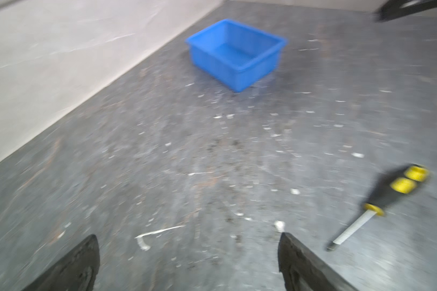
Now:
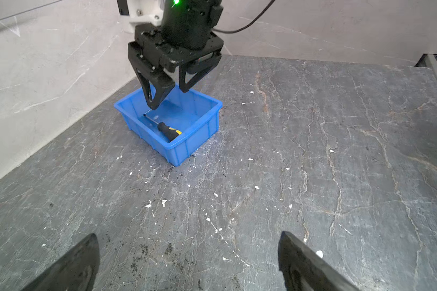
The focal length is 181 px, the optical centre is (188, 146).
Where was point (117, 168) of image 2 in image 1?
[189, 92]
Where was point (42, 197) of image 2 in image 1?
[132, 106]
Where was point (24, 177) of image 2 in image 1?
[113, 94]
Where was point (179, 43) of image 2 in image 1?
moved
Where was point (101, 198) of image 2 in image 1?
[179, 110]
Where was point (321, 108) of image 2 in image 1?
[383, 57]
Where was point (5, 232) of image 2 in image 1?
[110, 125]
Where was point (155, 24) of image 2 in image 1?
out of view
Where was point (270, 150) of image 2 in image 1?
[327, 87]
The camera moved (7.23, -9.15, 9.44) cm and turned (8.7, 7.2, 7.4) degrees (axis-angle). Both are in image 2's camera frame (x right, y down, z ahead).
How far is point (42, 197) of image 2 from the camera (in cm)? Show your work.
In image 1: (132, 106)
Lens distortion: small
Corrected for the turn = (132, 106) rotated by (-8.7, -7.2, -7.4) degrees = (104, 142)
Shift in x = 104 - 42 = 62 px
Pixels from centre = 104 - 188 = -84 px
Depth = (focal length * move right - pixels from centre * move ahead) / shift = (181 * 7.23 - (-84) * 9.44) / 62 = (1308.63 - (-792.96)) / 62 = 2101.59 / 62 = 33.9 cm
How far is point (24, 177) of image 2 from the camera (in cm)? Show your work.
In image 1: (113, 94)
Lens distortion: small
Corrected for the turn = (113, 94) rotated by (-8.7, -7.2, -7.4) degrees = (83, 132)
Shift in x = 83 - 24 = 59 px
Pixels from centre = 83 - 188 = -105 px
Depth = (focal length * move right - pixels from centre * move ahead) / shift = (181 * 7.23 - (-105) * 9.44) / 59 = (1308.63 - (-991.2)) / 59 = 2299.83 / 59 = 39.0 cm
